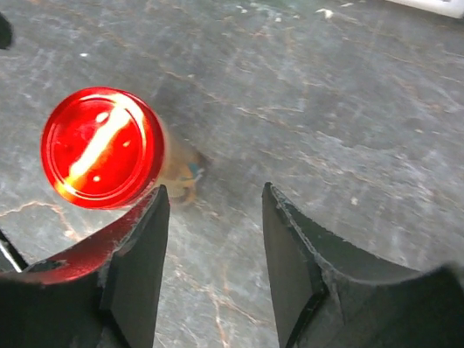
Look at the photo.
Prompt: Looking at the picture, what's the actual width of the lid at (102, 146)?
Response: That'd be about 6.6 centimetres.

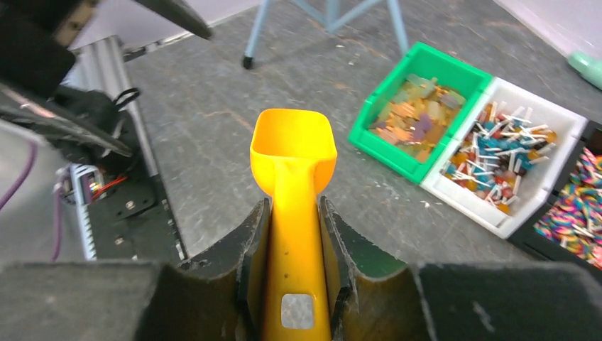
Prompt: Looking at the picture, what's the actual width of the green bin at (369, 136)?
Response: That'd be about 12.0 centimetres.

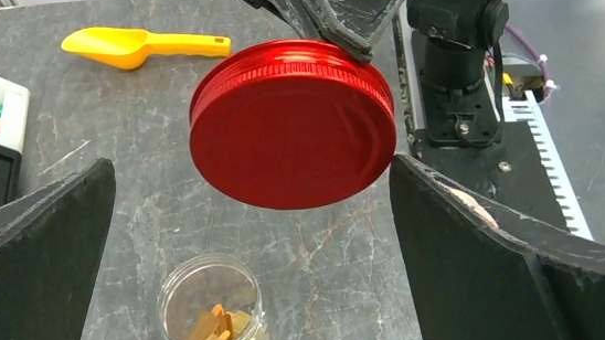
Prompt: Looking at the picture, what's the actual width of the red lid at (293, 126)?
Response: That'd be about 5.8 centimetres.

